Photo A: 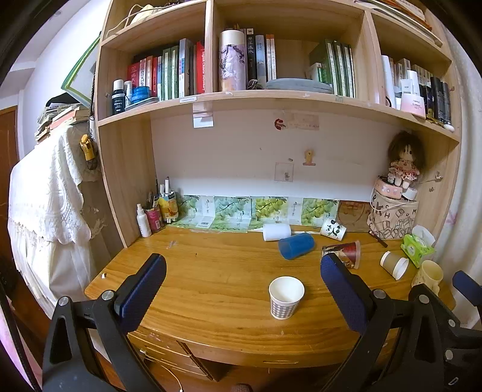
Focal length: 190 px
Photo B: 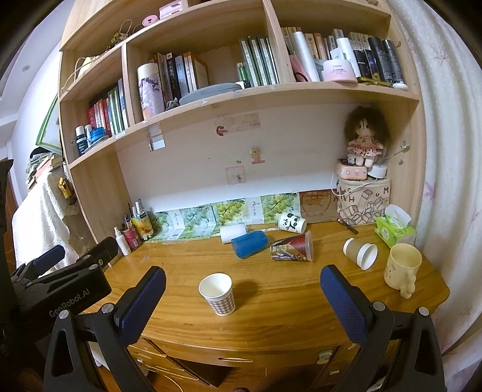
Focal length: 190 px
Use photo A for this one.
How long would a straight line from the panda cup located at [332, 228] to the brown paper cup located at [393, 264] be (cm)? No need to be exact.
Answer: 27
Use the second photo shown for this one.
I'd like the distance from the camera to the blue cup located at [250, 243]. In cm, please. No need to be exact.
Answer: 57
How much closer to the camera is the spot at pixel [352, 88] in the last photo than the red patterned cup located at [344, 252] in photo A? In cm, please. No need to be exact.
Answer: 16
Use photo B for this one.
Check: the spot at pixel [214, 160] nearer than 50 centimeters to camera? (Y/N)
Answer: N.
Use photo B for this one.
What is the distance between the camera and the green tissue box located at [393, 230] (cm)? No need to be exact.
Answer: 42
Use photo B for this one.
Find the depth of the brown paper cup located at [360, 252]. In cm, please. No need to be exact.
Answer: 40
